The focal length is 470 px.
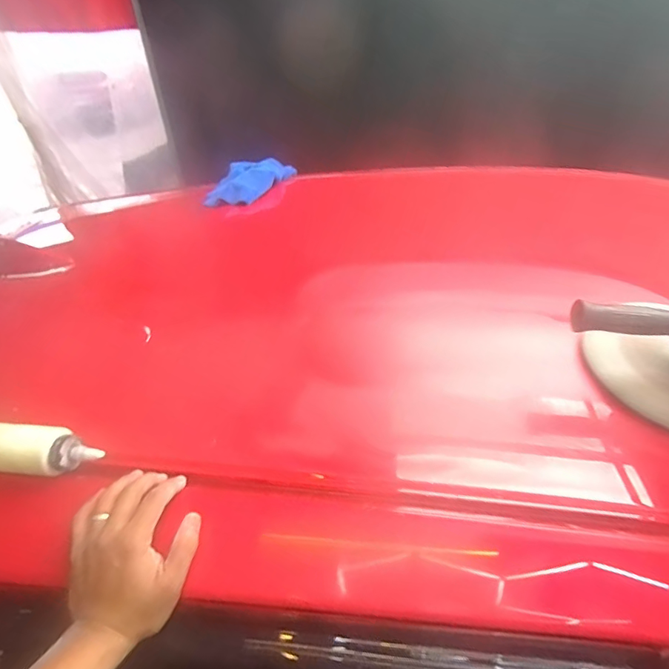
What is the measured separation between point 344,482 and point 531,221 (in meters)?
1.020

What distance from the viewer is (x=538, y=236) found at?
4.136ft

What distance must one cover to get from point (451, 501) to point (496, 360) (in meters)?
0.291

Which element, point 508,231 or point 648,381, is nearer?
point 648,381

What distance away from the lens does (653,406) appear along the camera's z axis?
53.5 centimetres

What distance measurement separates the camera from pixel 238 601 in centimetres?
46.6

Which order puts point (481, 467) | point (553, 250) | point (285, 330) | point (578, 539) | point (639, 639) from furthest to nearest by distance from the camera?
point (553, 250) > point (285, 330) > point (481, 467) > point (578, 539) > point (639, 639)

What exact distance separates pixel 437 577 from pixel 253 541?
192 millimetres

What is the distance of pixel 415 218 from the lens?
1.306 m

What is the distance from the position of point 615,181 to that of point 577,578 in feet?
3.801

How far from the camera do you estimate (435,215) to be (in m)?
1.294

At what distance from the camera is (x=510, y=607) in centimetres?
45.1

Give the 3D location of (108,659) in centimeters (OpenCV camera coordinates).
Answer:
(-19.1, 27.6, 39.8)

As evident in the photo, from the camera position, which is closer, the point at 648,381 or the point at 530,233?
the point at 648,381

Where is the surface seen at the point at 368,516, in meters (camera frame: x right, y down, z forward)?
(0.037, 0.195, 0.503)

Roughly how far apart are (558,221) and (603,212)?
112 millimetres

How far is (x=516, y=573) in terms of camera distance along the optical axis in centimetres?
46.3

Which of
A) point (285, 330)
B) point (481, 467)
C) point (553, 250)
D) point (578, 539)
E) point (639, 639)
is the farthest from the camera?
point (553, 250)

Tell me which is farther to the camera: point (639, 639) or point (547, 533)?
point (547, 533)

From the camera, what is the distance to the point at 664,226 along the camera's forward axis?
47.07 inches

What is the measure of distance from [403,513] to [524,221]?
1.011 meters

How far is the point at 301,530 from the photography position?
0.497 meters

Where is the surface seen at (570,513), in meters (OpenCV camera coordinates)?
(0.242, 0.183, 0.476)
